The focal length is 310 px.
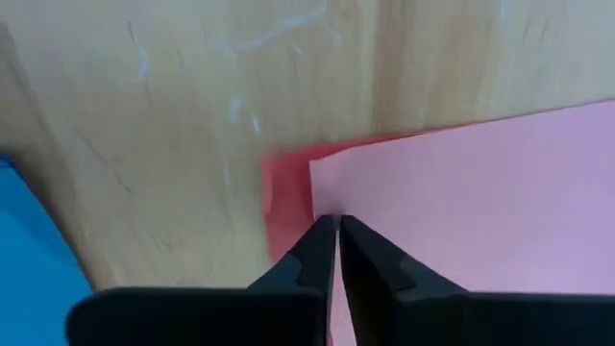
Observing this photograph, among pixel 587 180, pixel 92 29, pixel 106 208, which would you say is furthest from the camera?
pixel 587 180

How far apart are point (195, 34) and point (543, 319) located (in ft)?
0.295

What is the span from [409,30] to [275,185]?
0.202ft

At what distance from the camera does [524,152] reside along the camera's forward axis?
111mm

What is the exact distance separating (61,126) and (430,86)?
0.108m

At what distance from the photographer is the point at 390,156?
0.340 ft

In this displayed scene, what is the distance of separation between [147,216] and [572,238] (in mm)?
172

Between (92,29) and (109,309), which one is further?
(92,29)

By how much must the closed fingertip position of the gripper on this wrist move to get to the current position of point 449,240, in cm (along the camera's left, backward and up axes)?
(-4.6, -1.5, -0.7)

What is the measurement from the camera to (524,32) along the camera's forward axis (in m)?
0.092

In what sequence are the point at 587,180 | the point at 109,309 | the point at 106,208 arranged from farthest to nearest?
the point at 587,180
the point at 106,208
the point at 109,309

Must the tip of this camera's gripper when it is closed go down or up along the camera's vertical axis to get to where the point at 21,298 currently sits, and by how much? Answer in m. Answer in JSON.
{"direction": "down", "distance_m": 0.023}

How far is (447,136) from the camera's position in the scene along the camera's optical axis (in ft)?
0.340

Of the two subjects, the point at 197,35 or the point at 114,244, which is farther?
the point at 114,244

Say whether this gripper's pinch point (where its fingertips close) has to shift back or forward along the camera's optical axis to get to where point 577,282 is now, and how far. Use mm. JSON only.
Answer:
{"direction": "forward", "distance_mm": 39}

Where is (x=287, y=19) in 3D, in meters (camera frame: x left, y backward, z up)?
(0.006, -0.082, 0.042)

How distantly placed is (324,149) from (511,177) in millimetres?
73

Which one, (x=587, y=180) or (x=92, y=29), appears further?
(x=587, y=180)

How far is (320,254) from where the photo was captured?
74mm

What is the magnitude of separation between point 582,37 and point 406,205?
7.5 centimetres

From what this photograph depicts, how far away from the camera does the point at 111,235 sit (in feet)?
0.337

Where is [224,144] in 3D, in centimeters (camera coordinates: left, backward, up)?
(2.6, -9.5, 1.0)

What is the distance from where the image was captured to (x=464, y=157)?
10.8cm

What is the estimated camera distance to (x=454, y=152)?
0.107m

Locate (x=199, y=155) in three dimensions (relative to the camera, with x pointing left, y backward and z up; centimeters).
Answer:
(3.4, -9.5, 0.7)

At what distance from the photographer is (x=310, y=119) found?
0.312 ft

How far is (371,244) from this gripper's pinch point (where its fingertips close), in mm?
30
